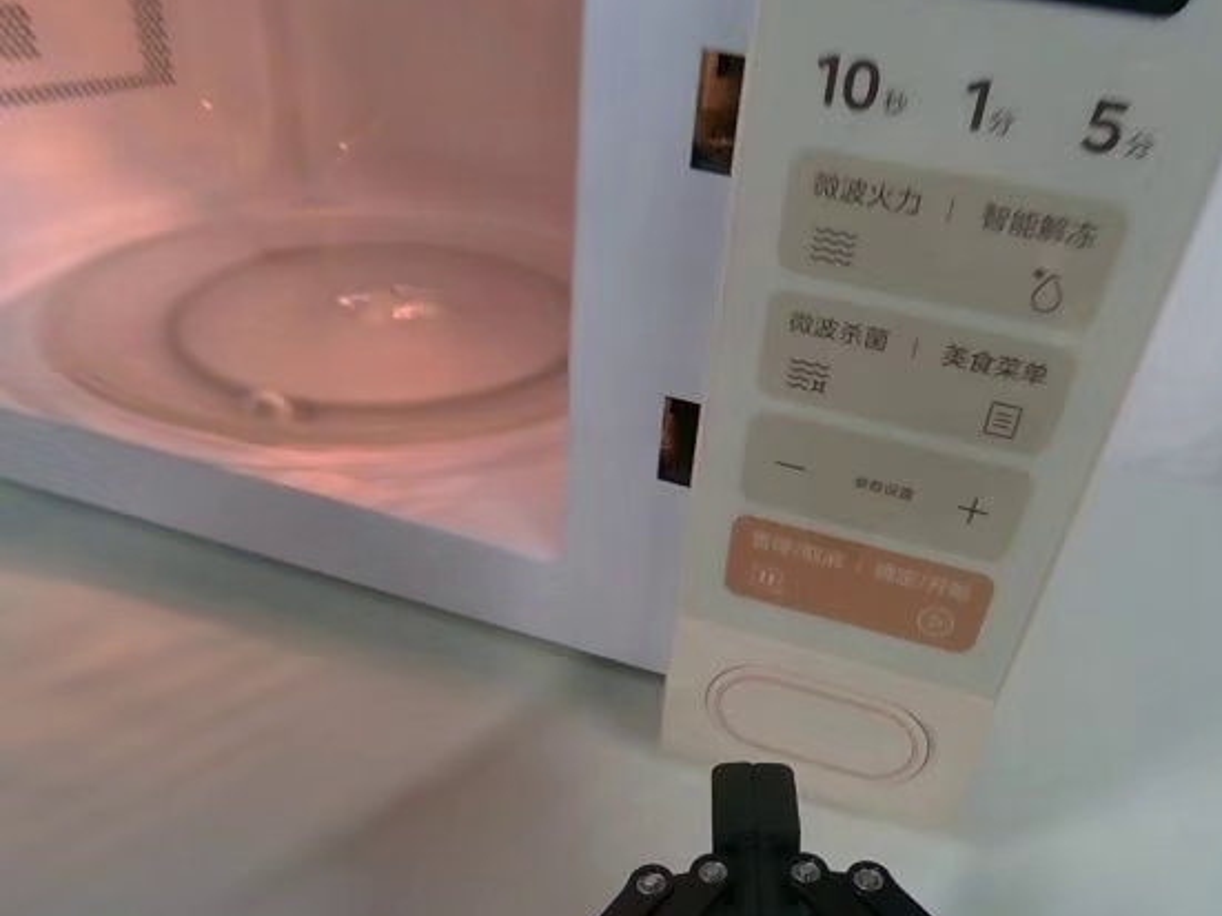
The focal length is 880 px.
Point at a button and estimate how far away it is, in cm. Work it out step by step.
Location: (870, 484)
Opposite edges: (746, 455), (1018, 519)
Size in the image = √((1018 − 746)² + (519 − 455)²) = 279 px
Actual size ≈ 5.8 cm
Depth = focal length × actual size ÷ size in the image = 880 × 5.8 ÷ 279 = 18.3 cm
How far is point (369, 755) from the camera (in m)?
0.246
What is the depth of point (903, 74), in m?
0.144
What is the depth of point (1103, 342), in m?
0.157
